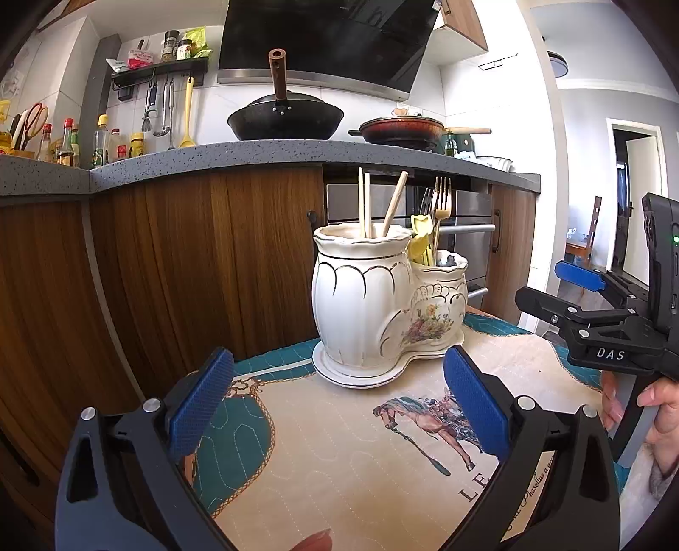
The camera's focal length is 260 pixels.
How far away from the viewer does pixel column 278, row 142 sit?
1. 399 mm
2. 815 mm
1
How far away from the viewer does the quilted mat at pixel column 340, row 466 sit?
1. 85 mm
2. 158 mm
2
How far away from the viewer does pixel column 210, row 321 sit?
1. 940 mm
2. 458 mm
2
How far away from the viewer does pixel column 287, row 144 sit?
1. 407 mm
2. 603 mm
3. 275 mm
1
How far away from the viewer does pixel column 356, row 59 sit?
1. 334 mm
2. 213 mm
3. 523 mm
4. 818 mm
4
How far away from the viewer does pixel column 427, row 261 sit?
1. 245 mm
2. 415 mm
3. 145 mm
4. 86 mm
1
